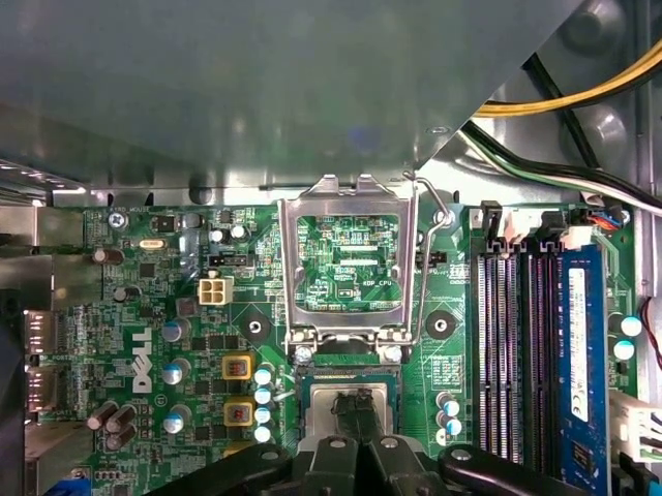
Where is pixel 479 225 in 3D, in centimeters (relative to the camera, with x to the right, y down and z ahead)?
(6.1, -1.1, 16.7)

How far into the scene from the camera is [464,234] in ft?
0.55

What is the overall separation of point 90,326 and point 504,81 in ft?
0.56

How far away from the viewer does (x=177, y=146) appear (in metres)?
0.11

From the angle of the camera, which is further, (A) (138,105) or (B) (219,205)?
(B) (219,205)

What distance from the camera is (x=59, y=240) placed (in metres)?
0.15

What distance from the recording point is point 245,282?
167 mm

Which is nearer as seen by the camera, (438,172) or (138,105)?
(138,105)

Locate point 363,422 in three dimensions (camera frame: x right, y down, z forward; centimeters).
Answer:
(1.1, 5.8, 14.0)

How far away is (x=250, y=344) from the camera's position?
6.55 inches

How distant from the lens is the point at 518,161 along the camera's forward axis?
6.34 inches

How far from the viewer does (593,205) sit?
166 millimetres

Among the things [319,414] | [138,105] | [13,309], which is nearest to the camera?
[138,105]

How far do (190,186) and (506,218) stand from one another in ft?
0.42

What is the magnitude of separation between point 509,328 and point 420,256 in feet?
0.15

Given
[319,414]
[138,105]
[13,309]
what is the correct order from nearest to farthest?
1. [138,105]
2. [13,309]
3. [319,414]

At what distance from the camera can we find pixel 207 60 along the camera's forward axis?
0.07m

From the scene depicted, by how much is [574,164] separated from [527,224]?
5.4 cm

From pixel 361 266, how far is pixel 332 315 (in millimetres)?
24

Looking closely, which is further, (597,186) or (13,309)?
(597,186)

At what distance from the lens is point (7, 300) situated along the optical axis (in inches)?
4.24

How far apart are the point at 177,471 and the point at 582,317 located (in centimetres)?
16.7

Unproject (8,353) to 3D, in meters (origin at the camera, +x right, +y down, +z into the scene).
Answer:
(-0.088, 0.027, 0.110)
